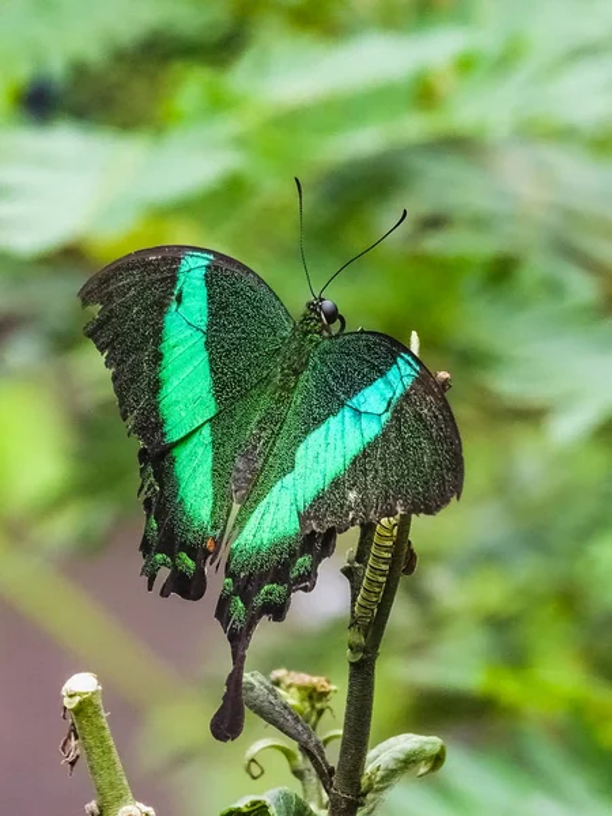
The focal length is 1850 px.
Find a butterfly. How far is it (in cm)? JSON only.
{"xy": [259, 433], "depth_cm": 30.1}
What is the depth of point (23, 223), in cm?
43.7
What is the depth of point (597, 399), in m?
0.45
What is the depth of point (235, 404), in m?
0.32
